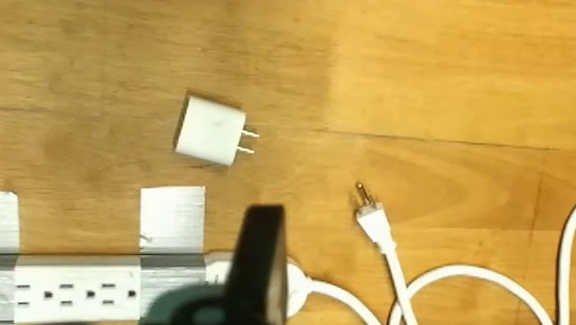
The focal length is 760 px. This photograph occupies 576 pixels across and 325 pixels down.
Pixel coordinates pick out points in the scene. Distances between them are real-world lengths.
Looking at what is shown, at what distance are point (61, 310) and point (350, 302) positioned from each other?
0.220m

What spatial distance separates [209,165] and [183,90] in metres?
0.060

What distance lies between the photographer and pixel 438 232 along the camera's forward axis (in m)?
0.641

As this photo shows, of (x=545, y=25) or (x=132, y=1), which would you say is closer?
(x=132, y=1)

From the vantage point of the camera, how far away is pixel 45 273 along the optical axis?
1.850 feet

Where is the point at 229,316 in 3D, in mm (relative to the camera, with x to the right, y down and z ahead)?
(-8, 22, 109)

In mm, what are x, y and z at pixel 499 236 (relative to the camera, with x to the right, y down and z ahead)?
(186, 65, 653)

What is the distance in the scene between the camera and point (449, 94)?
0.618 m

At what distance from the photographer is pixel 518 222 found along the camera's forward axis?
652mm

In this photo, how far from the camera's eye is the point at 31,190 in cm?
57.6

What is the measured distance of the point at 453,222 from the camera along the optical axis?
64.2 centimetres

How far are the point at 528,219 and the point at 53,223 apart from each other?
1.277ft

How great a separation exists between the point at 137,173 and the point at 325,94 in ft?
0.507

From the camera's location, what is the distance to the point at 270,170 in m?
0.606

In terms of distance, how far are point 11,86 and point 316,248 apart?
254 millimetres

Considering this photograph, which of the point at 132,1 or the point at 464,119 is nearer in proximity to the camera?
the point at 132,1

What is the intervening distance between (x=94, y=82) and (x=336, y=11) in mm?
185

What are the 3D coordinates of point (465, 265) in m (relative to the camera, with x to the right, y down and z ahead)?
(0.155, 0.090, 0.652)

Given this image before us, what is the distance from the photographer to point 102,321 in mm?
585

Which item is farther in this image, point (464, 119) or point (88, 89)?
point (464, 119)

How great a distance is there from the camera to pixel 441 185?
0.633 metres
